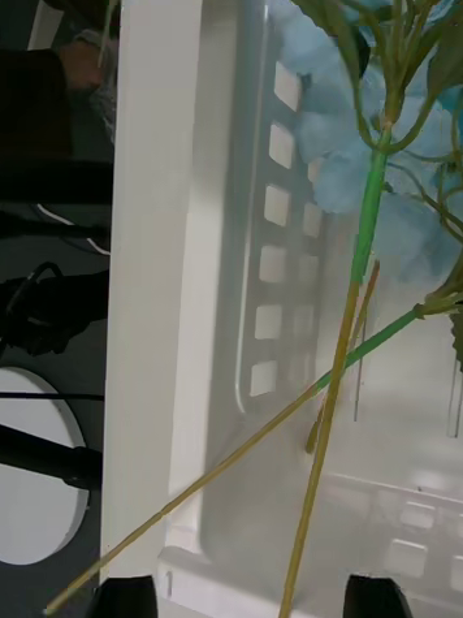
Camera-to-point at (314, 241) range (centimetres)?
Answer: About 26.2 centimetres.
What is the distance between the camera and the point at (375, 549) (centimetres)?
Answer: About 20.0 centimetres.
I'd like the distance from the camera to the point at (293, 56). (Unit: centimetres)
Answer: About 21.6 centimetres.
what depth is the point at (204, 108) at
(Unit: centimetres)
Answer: About 19.3 centimetres.
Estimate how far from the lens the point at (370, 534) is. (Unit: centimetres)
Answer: About 21.2 centimetres.
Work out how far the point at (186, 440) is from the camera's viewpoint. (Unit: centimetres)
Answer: About 19.8 centimetres.
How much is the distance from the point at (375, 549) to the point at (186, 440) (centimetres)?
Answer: About 8.9 centimetres.
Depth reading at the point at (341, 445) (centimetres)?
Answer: About 26.8 centimetres.
